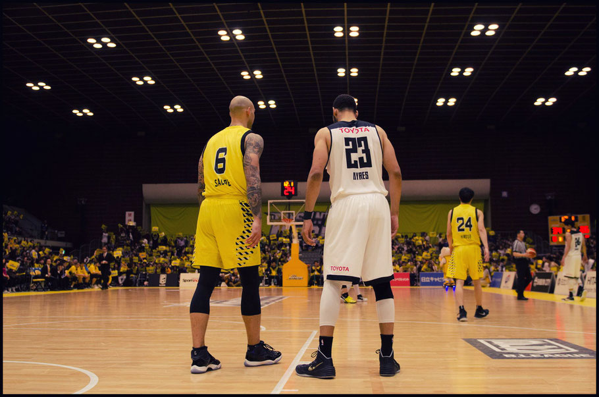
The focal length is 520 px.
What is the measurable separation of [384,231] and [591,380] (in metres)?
1.64

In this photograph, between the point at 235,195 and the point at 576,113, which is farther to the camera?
the point at 576,113

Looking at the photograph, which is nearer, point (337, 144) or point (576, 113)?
point (337, 144)

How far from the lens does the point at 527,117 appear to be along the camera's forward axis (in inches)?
1083

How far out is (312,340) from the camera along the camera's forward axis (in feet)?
18.1

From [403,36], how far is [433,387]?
16132mm

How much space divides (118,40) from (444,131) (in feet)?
60.1

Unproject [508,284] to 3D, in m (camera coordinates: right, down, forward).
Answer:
(7.76, 3.20, 19.47)

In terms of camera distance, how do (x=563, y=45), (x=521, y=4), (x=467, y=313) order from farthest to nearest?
(x=563, y=45) → (x=521, y=4) → (x=467, y=313)

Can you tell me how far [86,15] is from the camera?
16031 millimetres

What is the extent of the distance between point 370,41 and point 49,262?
15337 mm

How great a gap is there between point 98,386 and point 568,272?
1153 cm

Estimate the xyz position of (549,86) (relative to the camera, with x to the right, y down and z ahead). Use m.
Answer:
(10.87, -4.87, 22.81)

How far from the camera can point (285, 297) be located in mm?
14664

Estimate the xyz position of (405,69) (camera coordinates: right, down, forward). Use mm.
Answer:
(4189, -5116, 20797)

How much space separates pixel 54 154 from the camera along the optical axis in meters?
30.8

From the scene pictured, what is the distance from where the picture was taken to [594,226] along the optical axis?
27719 mm

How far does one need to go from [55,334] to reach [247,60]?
600 inches

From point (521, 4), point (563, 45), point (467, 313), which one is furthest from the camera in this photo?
point (563, 45)

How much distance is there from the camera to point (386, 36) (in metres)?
17.7

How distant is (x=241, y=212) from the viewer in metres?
4.09

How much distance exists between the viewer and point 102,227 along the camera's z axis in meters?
29.7

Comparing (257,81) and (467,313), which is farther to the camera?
(257,81)
